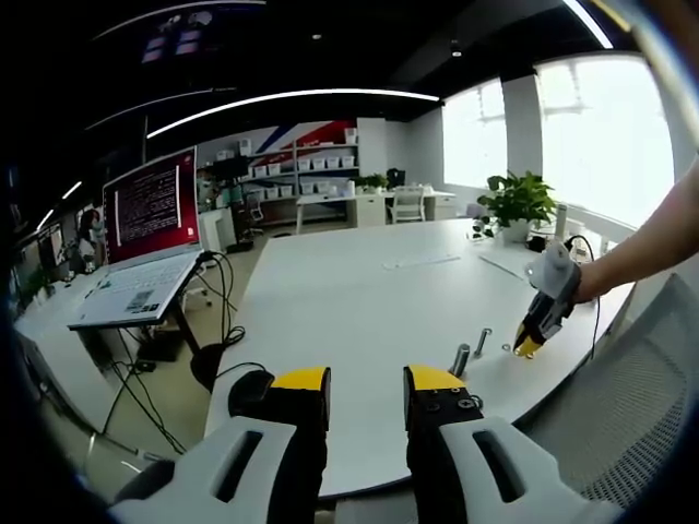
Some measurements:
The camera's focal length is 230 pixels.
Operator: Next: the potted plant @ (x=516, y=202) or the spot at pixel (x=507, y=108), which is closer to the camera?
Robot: It looks like the potted plant @ (x=516, y=202) is nearer.
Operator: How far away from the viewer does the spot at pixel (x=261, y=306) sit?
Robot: The camera is 0.56 m from the spot at pixel (x=261, y=306).
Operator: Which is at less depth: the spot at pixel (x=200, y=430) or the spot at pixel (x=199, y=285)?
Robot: The spot at pixel (x=200, y=430) is the nearer one.
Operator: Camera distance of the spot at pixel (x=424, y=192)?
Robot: Looks like 3.30 m.
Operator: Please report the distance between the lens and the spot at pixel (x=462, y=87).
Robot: I'd say 3.16 m.
